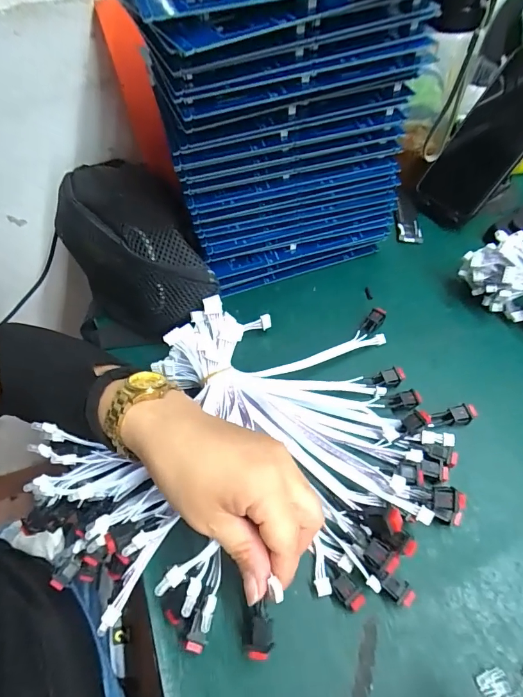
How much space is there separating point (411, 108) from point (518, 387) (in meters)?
0.364

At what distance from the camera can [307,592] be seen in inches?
9.65

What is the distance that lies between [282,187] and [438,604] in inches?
12.78

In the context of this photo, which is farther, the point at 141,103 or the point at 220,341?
the point at 141,103

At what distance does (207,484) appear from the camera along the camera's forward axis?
207 millimetres

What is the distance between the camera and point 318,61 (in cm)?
25.3

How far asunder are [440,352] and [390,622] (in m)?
0.209

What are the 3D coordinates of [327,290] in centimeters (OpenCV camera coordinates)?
(6.6, -5.8, 38.8)

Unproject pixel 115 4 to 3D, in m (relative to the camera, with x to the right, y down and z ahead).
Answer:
(-0.151, -0.356, 0.401)

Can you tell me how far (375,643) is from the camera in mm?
229

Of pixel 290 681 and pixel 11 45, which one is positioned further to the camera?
pixel 11 45

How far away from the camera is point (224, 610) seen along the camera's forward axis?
0.241 m

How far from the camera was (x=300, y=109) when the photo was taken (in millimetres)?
290

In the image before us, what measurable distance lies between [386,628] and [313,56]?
363mm

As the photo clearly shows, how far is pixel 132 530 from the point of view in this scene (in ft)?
0.821

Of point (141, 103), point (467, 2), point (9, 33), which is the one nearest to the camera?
point (467, 2)

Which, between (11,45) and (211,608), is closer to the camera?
(211,608)

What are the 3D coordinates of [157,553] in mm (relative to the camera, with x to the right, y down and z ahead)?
(-69, 137, 260)

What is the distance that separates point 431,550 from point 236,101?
321 millimetres

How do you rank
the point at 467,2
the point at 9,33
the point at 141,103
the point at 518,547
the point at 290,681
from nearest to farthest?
the point at 290,681
the point at 518,547
the point at 467,2
the point at 9,33
the point at 141,103

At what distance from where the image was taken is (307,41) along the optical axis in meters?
0.241

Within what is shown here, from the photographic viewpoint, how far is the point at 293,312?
37.5 centimetres

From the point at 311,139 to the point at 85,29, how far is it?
11.59 inches
